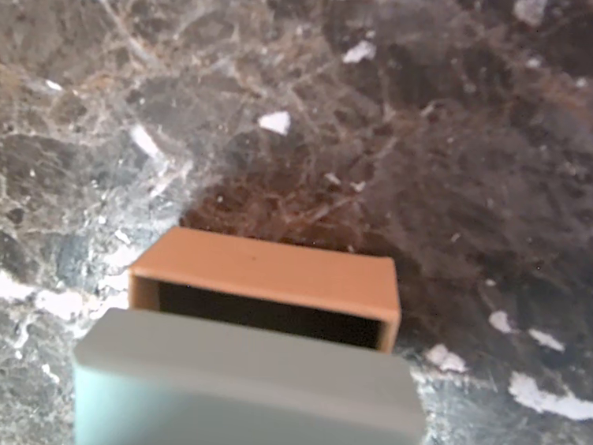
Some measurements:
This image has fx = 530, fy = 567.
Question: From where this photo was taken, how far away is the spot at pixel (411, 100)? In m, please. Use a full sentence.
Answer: The spot at pixel (411, 100) appears at a camera distance of 0.11 metres.

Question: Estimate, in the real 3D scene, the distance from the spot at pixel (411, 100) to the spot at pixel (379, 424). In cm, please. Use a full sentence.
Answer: Taking depth into account, the spot at pixel (411, 100) and the spot at pixel (379, 424) are 6 centimetres apart.

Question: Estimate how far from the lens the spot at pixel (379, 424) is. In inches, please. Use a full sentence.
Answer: The z-distance from the camera to the spot at pixel (379, 424) is 3 inches.

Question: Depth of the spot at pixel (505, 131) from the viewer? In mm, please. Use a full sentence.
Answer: The spot at pixel (505, 131) appears at a camera distance of 106 millimetres.

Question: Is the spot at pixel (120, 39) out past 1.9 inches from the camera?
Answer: Yes

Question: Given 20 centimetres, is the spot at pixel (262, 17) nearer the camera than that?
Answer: Yes

